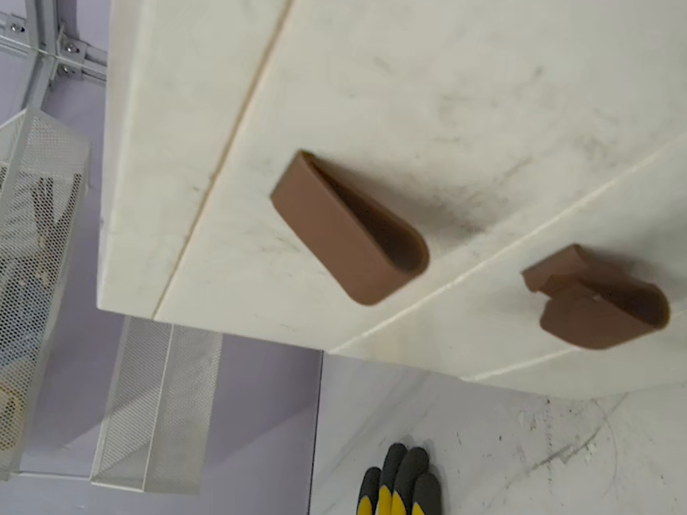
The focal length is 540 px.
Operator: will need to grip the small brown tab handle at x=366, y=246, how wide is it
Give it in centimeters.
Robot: 1.8 centimeters
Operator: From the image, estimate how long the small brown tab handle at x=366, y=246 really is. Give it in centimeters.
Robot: 3.5 centimeters
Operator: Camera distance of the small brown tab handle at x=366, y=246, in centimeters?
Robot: 11.7 centimeters
